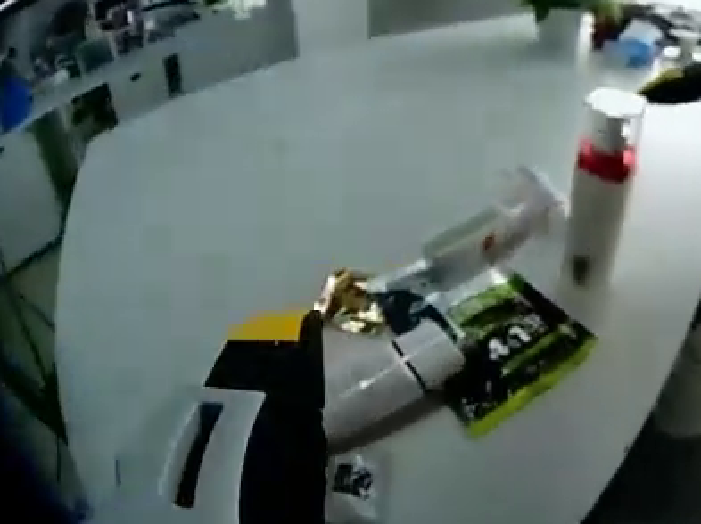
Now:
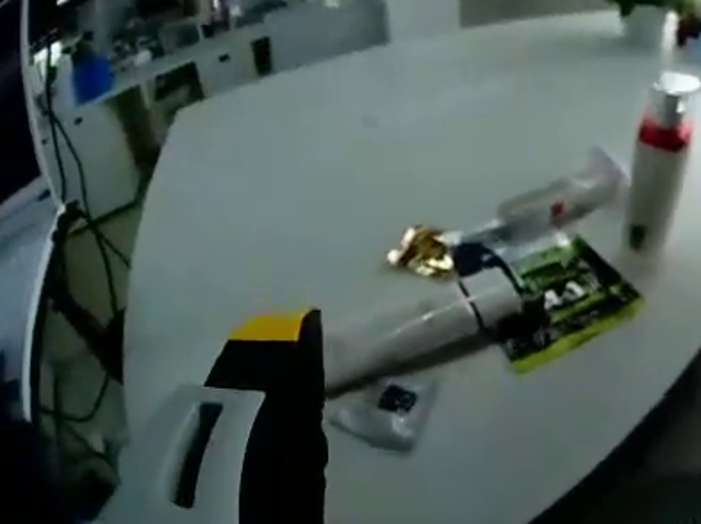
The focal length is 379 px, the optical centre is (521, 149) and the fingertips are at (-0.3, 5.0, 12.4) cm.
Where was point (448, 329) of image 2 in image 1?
[388, 397]
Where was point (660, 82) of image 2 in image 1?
[596, 101]
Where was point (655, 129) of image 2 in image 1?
[597, 155]
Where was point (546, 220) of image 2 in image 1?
[477, 256]
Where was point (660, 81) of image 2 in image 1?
[595, 98]
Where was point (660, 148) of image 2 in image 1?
[601, 178]
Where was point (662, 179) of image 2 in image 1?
[605, 207]
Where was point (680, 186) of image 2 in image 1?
[624, 213]
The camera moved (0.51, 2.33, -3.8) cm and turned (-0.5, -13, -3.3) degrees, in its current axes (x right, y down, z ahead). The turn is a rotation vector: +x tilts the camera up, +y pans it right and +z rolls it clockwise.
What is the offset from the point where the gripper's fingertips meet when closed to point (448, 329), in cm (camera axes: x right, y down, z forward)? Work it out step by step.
In image 1: (388, 397)
Lens distortion: too large to triangulate
Depth ≈ 23.7 cm
Right of the camera ≈ -5.0 cm
Down from the camera ≈ 12.4 cm
From the fingertips = (right, down, depth) − fingertips = (-5.0, 12.4, 23.7) − (-0.3, 5.0, 12.4) = (-4.7, 7.4, 11.3) cm
Between the fingers? no
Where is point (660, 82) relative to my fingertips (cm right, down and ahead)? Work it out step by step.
In image 1: (596, 101)
Lens distortion: too large to triangulate
Depth ≈ 26.4 cm
Right of the camera ≈ 10.4 cm
Down from the camera ≈ -4.9 cm
From the fingertips = (right, down, depth) − fingertips = (10.4, -4.9, 26.4) − (-0.3, 5.0, 12.4) = (10.7, -9.9, 14.0) cm
Between the fingers? no
